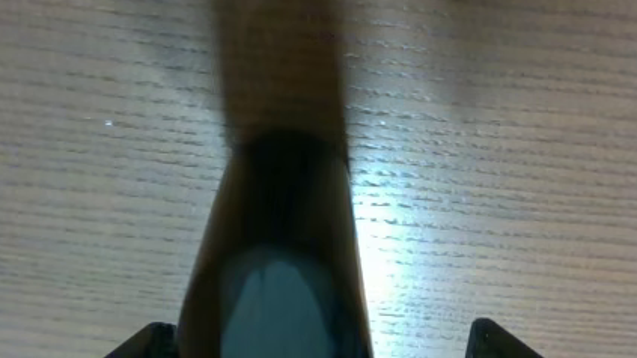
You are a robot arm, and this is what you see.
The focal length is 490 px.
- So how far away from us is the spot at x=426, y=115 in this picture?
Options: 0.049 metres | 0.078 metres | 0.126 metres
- 0.126 metres
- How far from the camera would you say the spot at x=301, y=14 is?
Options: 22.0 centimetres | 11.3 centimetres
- 11.3 centimetres
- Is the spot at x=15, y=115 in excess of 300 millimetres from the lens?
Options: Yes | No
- No
